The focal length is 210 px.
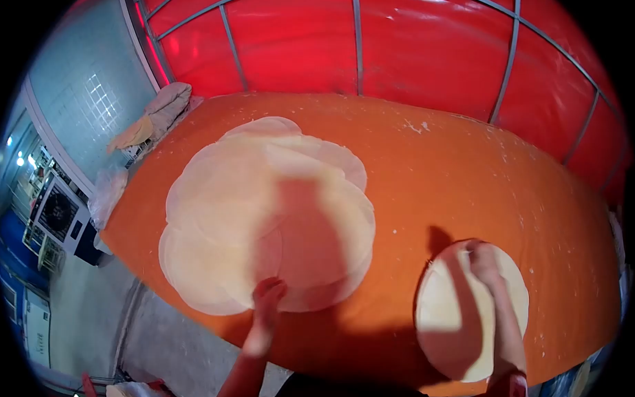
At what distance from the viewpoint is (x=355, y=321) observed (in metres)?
0.423

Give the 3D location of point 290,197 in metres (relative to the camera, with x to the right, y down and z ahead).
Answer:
(-0.086, -0.003, 0.662)

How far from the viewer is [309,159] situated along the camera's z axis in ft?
2.479

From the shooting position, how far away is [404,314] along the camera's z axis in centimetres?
42.4

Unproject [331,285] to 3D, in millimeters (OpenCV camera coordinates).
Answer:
(35, 213, 486)

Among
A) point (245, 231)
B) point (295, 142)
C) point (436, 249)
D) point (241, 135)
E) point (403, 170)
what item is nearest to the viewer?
point (436, 249)

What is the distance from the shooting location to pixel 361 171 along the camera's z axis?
0.702 m

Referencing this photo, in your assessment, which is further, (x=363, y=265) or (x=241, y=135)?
(x=241, y=135)

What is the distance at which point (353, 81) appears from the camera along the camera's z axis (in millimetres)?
1041

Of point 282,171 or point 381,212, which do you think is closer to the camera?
point 381,212

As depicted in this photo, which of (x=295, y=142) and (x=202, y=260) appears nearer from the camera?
(x=202, y=260)

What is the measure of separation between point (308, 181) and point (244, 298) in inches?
16.23

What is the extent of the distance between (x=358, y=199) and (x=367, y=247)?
154mm

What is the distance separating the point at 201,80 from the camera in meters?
1.310

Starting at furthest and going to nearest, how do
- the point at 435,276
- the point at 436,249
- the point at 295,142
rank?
the point at 295,142
the point at 436,249
the point at 435,276

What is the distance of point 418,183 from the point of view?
25.73 inches

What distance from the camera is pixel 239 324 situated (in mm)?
435

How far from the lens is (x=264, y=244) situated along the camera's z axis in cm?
57.5

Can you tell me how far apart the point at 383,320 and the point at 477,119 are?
4.202 feet

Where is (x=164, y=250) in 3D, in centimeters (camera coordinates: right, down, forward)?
(-53.8, 16.9, 58.1)

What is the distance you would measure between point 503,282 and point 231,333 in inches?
24.68

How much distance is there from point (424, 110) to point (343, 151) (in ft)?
1.803

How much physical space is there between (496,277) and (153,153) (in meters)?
1.690
